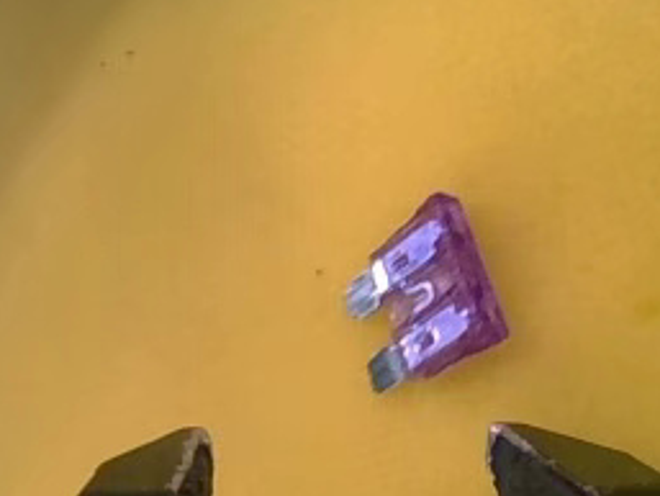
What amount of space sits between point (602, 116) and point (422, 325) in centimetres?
2.9

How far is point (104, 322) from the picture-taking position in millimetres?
168

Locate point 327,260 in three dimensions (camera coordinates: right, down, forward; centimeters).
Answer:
(0.0, 0.2, 13.6)

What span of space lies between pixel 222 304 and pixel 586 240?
0.06 meters

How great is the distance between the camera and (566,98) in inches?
4.56

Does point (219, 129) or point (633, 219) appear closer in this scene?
point (633, 219)

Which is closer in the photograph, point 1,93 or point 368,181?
point 368,181

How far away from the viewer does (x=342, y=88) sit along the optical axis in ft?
0.46

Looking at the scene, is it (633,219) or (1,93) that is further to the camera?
(1,93)

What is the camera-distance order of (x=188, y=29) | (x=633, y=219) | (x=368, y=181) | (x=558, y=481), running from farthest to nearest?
(x=188, y=29) → (x=368, y=181) → (x=633, y=219) → (x=558, y=481)

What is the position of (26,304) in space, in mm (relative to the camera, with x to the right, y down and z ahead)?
(-57, 11, 187)

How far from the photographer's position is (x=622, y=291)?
0.10 m

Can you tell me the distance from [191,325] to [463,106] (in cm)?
5.4

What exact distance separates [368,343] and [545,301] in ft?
0.08

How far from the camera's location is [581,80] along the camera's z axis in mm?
115

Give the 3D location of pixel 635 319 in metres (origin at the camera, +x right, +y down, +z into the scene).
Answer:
(0.031, 0.007, 0.104)

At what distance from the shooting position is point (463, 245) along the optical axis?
0.11 m

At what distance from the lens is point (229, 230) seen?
15.1cm

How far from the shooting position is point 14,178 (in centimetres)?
20.0

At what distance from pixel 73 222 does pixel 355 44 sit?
0.222 feet

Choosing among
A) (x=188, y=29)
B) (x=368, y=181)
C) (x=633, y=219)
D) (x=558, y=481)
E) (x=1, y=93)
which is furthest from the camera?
(x=1, y=93)

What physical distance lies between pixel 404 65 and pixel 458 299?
1.47 inches

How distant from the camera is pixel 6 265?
0.641ft
